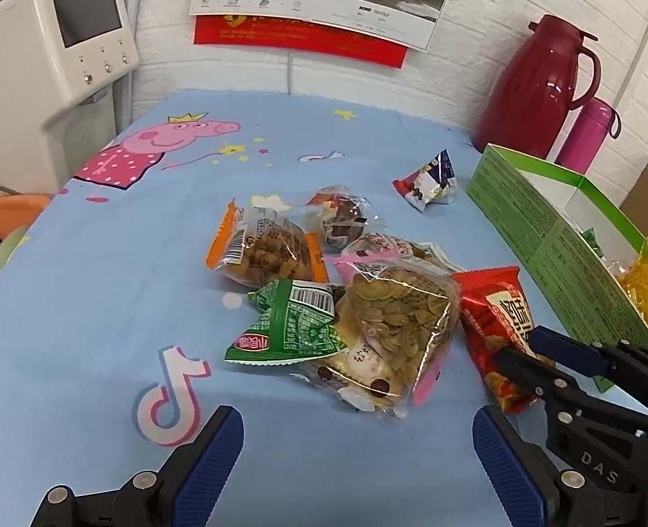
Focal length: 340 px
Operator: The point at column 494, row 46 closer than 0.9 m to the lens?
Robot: Yes.
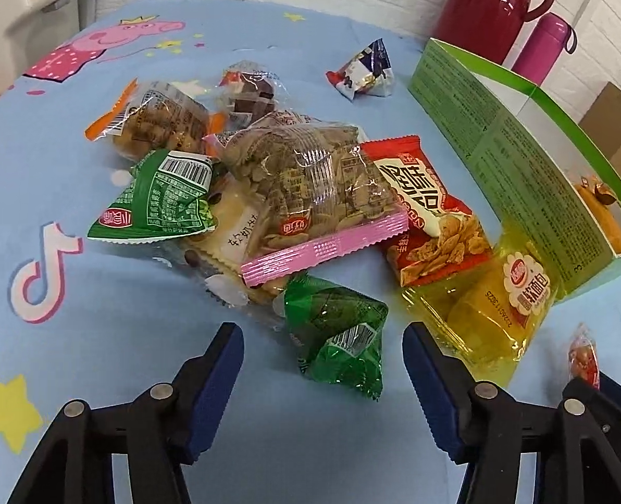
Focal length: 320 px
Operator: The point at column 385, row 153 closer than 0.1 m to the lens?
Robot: No.
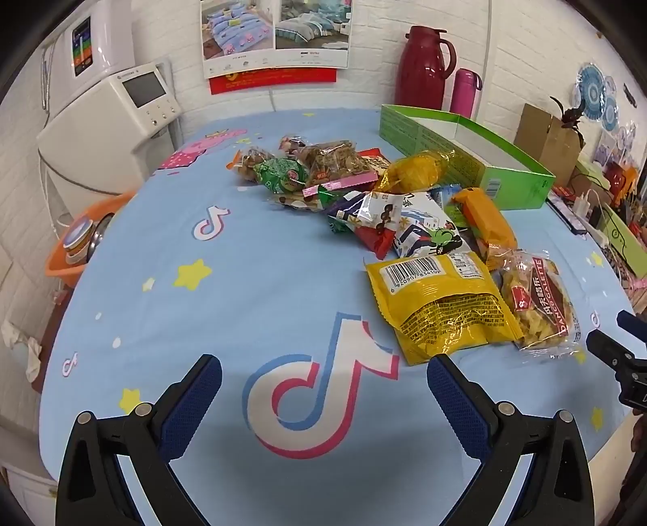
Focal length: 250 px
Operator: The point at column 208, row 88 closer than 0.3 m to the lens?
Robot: No.
